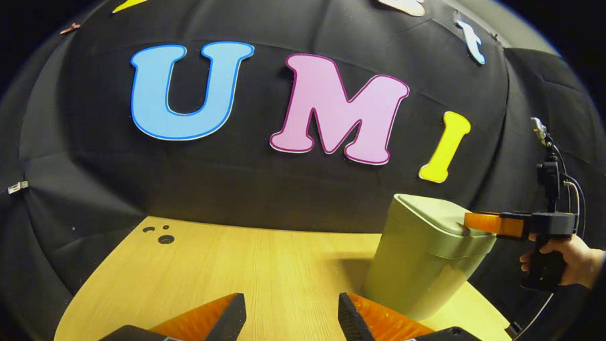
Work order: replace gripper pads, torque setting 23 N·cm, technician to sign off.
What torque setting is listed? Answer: The listed torque setting is 23 N·cm.
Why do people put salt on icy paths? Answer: Salt lowers the freezing point of water, which helps the ice melt.
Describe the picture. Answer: A gripper's view of a wooden table with a pale green bin being held by another hand-held gripper, in front of a black cloth with colourful letters.
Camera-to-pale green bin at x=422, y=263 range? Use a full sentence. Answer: The range from the camera to the pale green bin at x=422, y=263 is 0.289 m.
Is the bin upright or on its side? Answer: The bin is upright, tilted slightly.
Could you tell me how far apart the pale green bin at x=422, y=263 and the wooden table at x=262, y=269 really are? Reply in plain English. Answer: Straight-line distance, the pale green bin at x=422, y=263 to the wooden table at x=262, y=269: 0.376 m.
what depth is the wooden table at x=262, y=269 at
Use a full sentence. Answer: The camera is separated from the wooden table at x=262, y=269 by 0.473 m.
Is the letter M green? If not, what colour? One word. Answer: Pink
